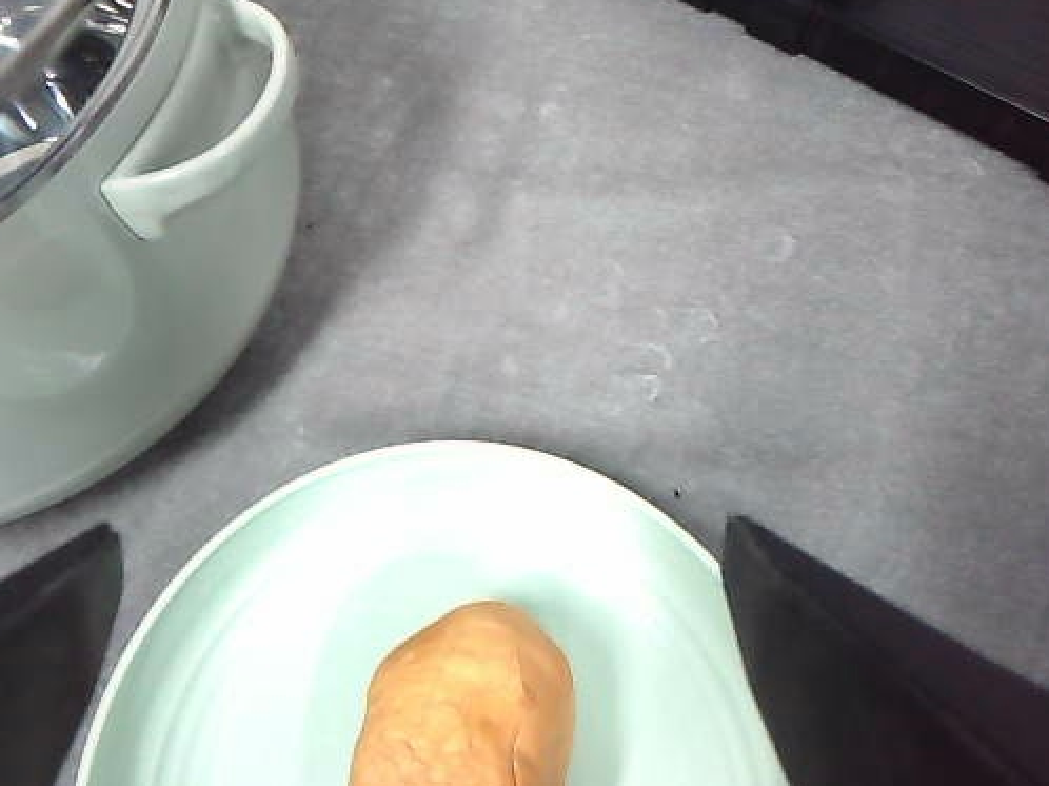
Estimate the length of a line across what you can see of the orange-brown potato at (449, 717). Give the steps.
Real span ≈ 5.2 cm
Edge pixels: (367, 717), (571, 717)
Apparent span = 571 - 367 = 204 px
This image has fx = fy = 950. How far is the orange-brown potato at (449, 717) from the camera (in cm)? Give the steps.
Depth = focal length * real span / apparent span = 950 * 5.2 / 204 = 24.2 cm
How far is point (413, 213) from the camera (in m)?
0.381
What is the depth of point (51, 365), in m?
0.267
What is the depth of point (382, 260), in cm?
37.3
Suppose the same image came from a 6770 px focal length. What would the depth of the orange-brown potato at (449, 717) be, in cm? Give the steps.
Depth = focal length * real span / apparent span = 6770 * 5.2 / 204 = 172.6 cm
